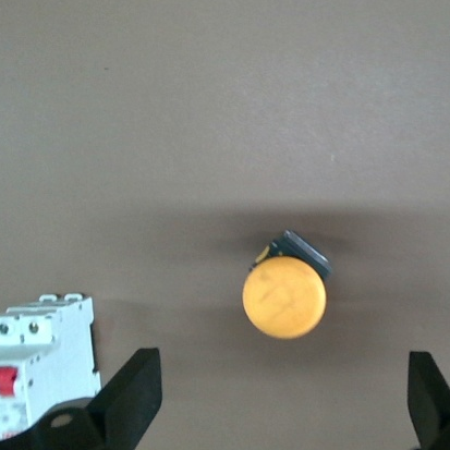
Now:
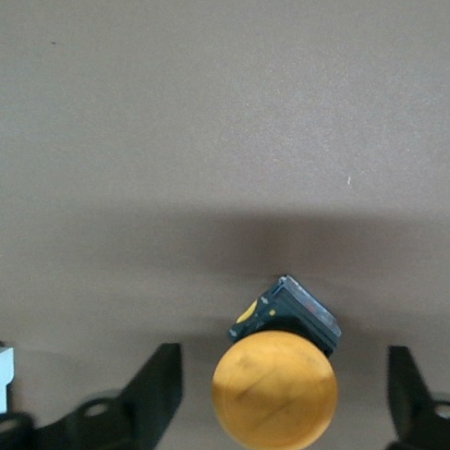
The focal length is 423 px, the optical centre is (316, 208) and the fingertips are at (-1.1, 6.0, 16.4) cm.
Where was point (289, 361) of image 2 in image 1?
[292, 274]
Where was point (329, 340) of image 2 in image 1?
[323, 271]
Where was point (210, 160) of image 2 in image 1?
[228, 149]
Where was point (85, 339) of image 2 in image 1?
[144, 290]
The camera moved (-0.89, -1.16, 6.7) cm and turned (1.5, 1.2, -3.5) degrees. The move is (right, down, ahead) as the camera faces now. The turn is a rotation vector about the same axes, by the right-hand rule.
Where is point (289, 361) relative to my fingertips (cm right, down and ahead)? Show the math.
In image 1: (292, 274)
Lens distortion: small
Corrected for the turn = (292, 274) rotated by (-1.5, -1.2, 3.5) degrees = (279, 284)
Disparity in y = 284 - 361 = -77 px
Pixels from centre = 284 - 208 = 76 px
Depth = (focal length * move down - pixels from centre * move ahead) / disparity = (423 * (-1.16) - 76 * 6.7) / (-77) = (-490.68 - 509.2) / (-77) = -999.88 / (-77) = 13.0 cm
Right of the camera = (x - centre x) * depth / focal length = (289 - 316) * 13.0 / 423 = -0.8 cm
Down from the camera = (y - centre y) * depth / focal length = (361 - 208) * 13.0 / 423 = 4.7 cm
From the fingertips = (right, down, depth) - fingertips = (-0.8, 4.7, 13.0) - (-1.1, 6.0, 16.4) = (0.3, -1.3, -3.4) cm
If I closed now, would that point be between the fingertips? maybe
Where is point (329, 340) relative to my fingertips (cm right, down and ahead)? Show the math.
In image 1: (323, 271)
Lens distortion: small
Corrected for the turn = (323, 271) rotated by (-1.5, -1.2, 3.5) degrees = (310, 282)
Disparity in y = 282 - 340 = -58 px
Pixels from centre = 282 - 208 = 74 px
Depth = (focal length * move down - pixels from centre * move ahead) / disparity = (423 * (-1.16) - 74 * 6.7) / (-58) = (-490.68 - 495.8) / (-58) = -986.48 / (-58) = 17.0 cm
Right of the camera = (x - centre x) * depth / focal length = (329 - 316) * 17.0 / 423 = 0.5 cm
Down from the camera = (y - centre y) * depth / focal length = (340 - 208) * 17.0 / 423 = 5.3 cm
From the fingertips = (right, down, depth) - fingertips = (0.5, 5.3, 17.0) - (-1.1, 6.0, 16.4) = (1.6, -0.7, 0.6) cm
If I closed now, would that point be between the fingertips? maybe
